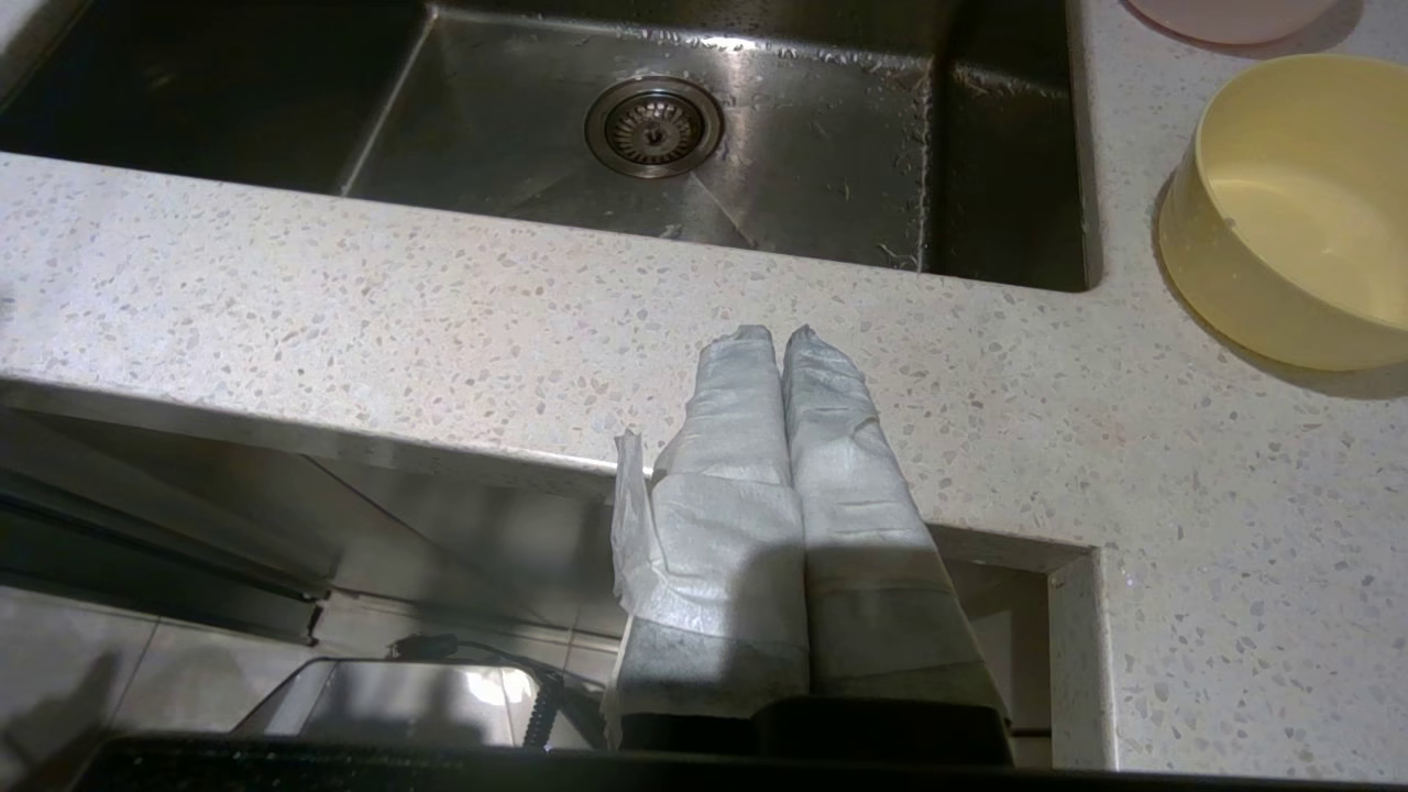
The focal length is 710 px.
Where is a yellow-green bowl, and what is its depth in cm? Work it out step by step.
Position in the image: (1286, 208)
Edges: (1281, 58), (1281, 367)
Size in pixels = 367 - 58 = 309 px
Actual size ≈ 11.4 cm
Depth = focal length · actual size / size in pixels = 710 · 11.4 / 309 = 26.2 cm
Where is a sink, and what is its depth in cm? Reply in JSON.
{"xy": [770, 166], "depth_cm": 58.7}
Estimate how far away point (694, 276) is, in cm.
27.5
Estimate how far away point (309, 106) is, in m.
0.531
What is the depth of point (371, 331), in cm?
26.9
